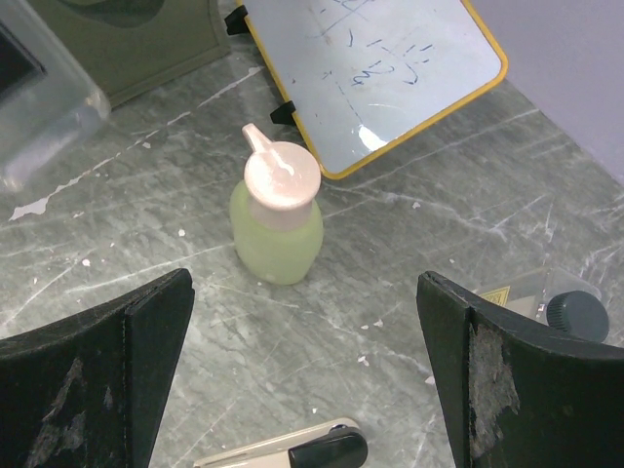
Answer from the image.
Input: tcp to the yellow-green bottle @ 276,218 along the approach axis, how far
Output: Still 0.083 meters.
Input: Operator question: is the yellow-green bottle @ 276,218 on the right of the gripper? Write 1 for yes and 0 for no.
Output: 0
